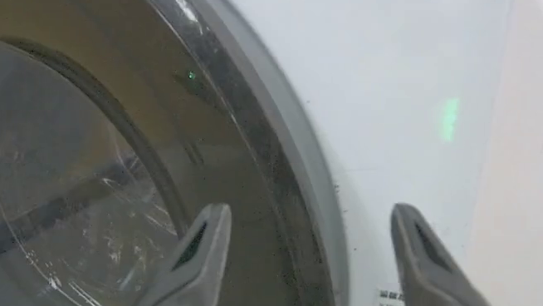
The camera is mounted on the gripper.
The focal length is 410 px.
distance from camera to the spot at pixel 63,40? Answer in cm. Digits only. 22.0
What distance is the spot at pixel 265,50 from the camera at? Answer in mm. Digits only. 209
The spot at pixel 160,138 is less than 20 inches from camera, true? yes
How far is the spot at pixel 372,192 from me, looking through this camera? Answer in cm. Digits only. 20.9
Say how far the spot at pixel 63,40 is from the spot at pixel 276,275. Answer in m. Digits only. 0.160
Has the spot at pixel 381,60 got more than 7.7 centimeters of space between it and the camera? yes
